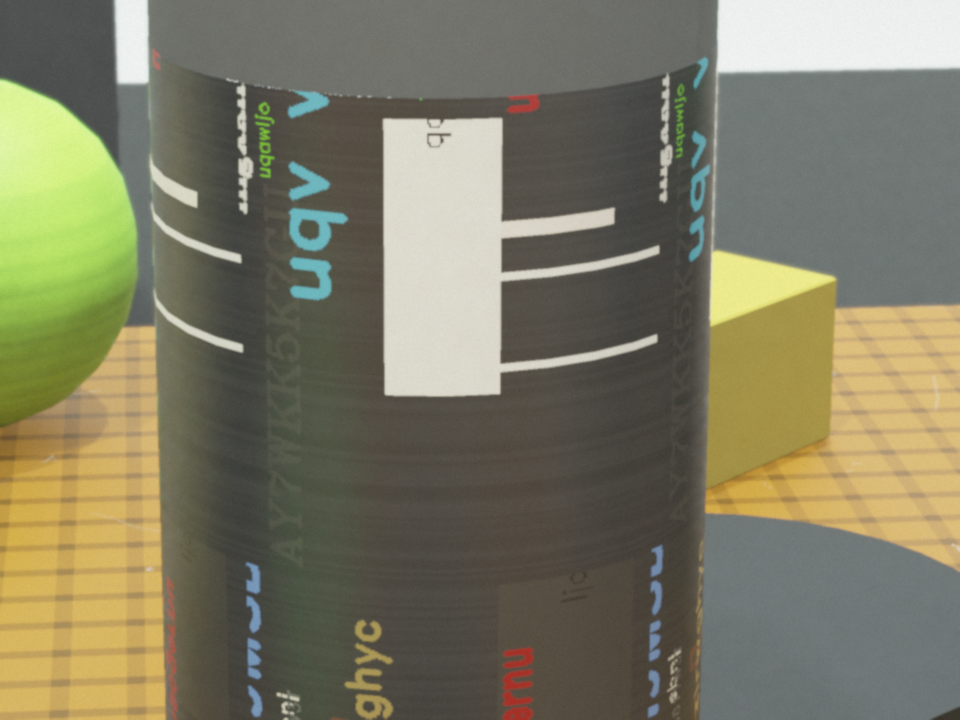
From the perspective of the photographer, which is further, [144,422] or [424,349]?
[144,422]

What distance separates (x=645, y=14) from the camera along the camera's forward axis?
1.175 ft

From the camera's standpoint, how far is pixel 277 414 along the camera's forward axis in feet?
1.204

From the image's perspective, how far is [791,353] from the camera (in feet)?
1.930

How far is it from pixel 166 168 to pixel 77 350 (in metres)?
0.218

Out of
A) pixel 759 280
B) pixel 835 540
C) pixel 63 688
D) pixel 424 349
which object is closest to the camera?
pixel 424 349

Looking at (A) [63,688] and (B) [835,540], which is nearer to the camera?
(A) [63,688]

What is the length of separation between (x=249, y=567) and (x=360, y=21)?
0.068 meters

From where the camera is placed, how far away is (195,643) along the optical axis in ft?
1.269

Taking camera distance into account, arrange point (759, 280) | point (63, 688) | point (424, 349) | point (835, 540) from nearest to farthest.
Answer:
point (424, 349) < point (63, 688) < point (835, 540) < point (759, 280)

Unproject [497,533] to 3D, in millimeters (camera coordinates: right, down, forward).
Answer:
(2, 20, 367)

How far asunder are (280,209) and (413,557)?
0.043 meters

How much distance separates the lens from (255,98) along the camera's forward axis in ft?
1.171

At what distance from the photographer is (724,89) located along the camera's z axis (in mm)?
4916

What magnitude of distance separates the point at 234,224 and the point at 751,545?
0.196 metres

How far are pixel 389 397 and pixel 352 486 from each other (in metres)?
0.012

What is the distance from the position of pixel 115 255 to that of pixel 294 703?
22.5 centimetres

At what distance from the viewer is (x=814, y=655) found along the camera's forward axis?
0.494 meters

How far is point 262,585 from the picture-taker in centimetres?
37.5

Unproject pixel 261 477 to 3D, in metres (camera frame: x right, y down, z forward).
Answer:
(-0.025, 0.014, 0.371)

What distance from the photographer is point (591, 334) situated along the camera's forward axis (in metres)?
0.365

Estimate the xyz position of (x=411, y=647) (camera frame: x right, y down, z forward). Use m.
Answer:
(-0.008, 0.033, 0.371)

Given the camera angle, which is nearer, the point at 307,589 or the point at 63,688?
the point at 307,589
